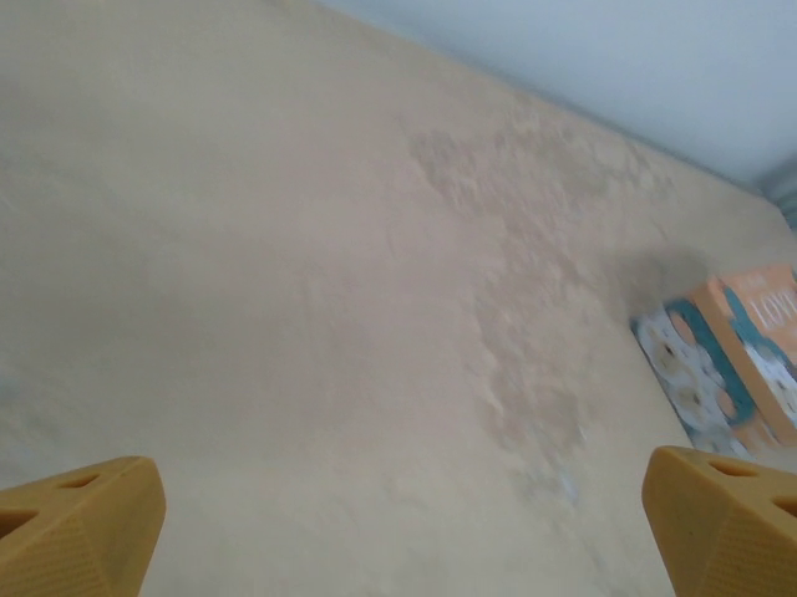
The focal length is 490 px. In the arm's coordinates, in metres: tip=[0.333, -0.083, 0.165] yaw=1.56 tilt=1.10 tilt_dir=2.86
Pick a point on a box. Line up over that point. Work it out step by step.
Box: at (717, 345)
Spot straight below the gripper: (233, 544)
Error right in the image ≈ 0.314 m
Error up in the image ≈ 0.140 m
Image right, in the arm's axes = (cos(yaw), sin(yaw)) = (cos(1.56), sin(1.56)) = (0.011, 1.000)
Image up, in the arm's axes = (-sin(yaw), cos(yaw)) = (-1.000, 0.011)
Move = error right × image right + error up × image up = 0.314 × (0.011, 1.000) + 0.140 × (-1.000, 0.011) = (-0.137, 0.316) m
Target = tip + move = (0.333, -0.083) + (-0.137, 0.316) = (0.196, 0.233) m
Length of the move = √((-0.137)² + 0.316²) = 0.344 m
Lined up to begin with (within 0.02 m)? 0.344 ≥ 0.02, so no
